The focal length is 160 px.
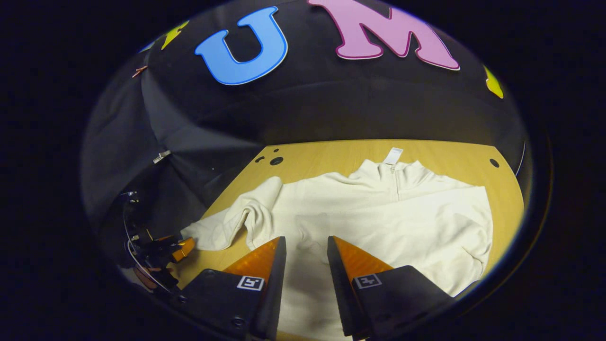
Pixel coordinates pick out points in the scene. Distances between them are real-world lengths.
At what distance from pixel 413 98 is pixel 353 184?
357 mm

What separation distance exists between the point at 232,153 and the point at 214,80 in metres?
0.373

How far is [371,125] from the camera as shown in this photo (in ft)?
1.523

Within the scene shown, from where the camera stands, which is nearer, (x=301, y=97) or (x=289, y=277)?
(x=289, y=277)

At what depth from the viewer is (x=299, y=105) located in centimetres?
46.4

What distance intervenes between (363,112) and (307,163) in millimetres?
273

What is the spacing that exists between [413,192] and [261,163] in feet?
1.781

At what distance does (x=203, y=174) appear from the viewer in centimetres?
69.4

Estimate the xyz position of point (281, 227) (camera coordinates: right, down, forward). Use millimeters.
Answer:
(-48, 133, 314)

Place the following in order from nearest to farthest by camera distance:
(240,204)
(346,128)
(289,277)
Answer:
(289,277) < (240,204) < (346,128)

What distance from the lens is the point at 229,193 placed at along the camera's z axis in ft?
1.626

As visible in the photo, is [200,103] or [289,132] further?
[289,132]

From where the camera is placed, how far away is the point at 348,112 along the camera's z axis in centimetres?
44.4

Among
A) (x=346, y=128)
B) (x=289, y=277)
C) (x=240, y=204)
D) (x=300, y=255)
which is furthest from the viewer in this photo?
(x=346, y=128)

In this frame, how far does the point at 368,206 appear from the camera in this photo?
301 mm

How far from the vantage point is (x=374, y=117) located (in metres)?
0.429

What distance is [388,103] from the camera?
361 millimetres

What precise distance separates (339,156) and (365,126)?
0.512 ft

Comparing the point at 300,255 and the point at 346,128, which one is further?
the point at 346,128

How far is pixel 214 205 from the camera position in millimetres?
460

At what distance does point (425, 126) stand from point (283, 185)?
547 millimetres

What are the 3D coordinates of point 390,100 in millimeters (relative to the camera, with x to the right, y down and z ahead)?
(260, -250, 351)

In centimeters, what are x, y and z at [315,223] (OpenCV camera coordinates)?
(2.4, 11.7, 30.1)
